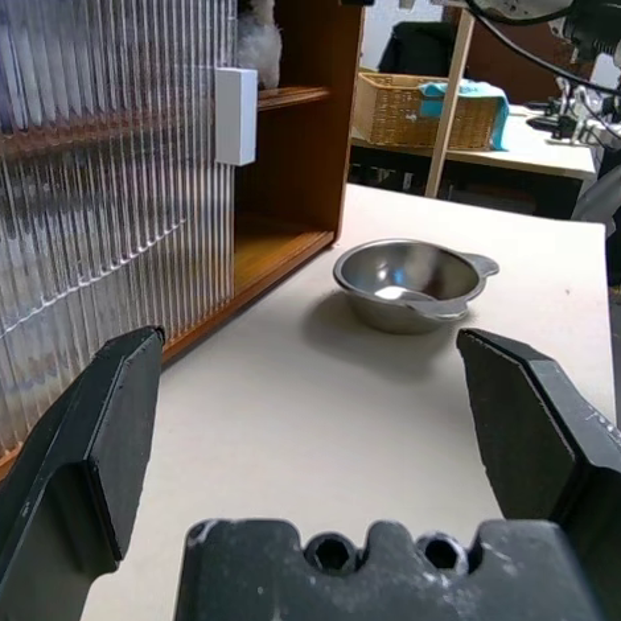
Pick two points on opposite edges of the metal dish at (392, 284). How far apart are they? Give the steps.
Actual span ≈ 10.5 cm
Endpoints: (335, 271), (466, 301)
Span in pixels = √((466 - 335)² + (301 - 271)²) = 134 px
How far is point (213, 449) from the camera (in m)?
0.28
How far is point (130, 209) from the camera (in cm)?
29.9
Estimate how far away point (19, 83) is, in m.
0.22
